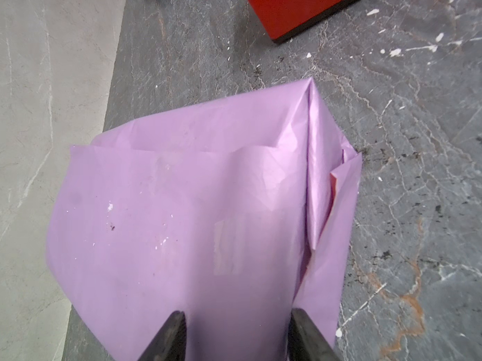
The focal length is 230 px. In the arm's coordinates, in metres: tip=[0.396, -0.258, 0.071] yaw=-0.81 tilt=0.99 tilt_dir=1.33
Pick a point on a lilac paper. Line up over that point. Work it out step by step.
Lilac paper: pixel (202, 216)
Spot straight below the gripper: (236, 329)
Gap right in the picture ≈ -0.007 m
Gap up in the picture ≈ 0.043 m
Picture right, in the arm's axes = (cos(yaw), sin(yaw)) = (cos(-0.81), sin(-0.81)) = (0.689, -0.724)
Picture up, in the arm's axes = (-sin(yaw), cos(yaw)) = (0.724, 0.689)
Move = gap right · picture right + gap up · picture up = -0.007 · (0.689, -0.724) + 0.043 · (0.724, 0.689) = (0.026, 0.035) m
New position = tip + move = (0.396, -0.258) + (0.026, 0.035) = (0.422, -0.223) m
Length of the move = √(0.026² + 0.035²) = 0.044 m
Lined up to begin with (within 0.02 m)? 0.044 ≥ 0.02, so no
